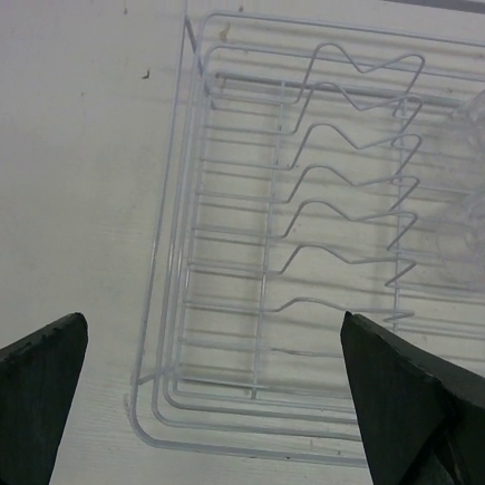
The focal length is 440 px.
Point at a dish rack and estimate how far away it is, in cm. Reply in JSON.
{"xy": [258, 108], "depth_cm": 39.3}
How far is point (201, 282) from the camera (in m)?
0.370
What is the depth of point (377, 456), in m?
0.115
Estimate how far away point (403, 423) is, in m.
0.101
